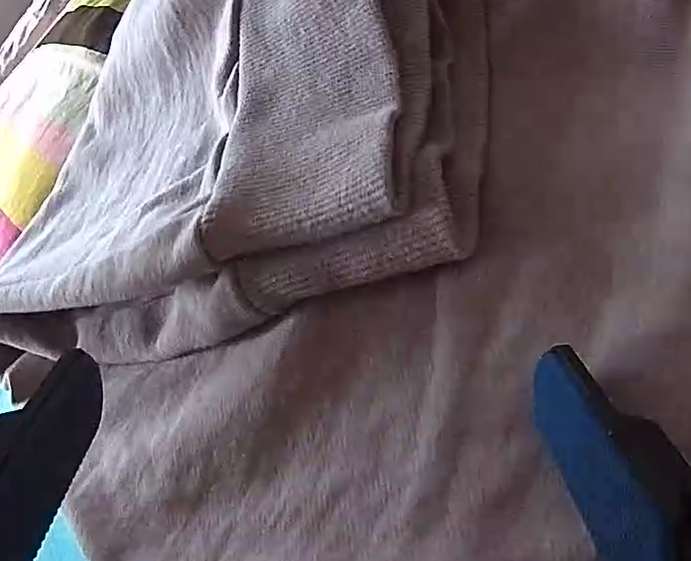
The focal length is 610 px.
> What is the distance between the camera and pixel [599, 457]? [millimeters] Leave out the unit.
91
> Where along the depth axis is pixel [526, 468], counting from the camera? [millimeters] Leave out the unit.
126
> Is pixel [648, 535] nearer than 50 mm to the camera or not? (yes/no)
No
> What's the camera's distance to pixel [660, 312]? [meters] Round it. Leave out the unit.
0.12
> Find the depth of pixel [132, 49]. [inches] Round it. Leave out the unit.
9
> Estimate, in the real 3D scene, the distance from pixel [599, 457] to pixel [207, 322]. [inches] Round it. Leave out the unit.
5
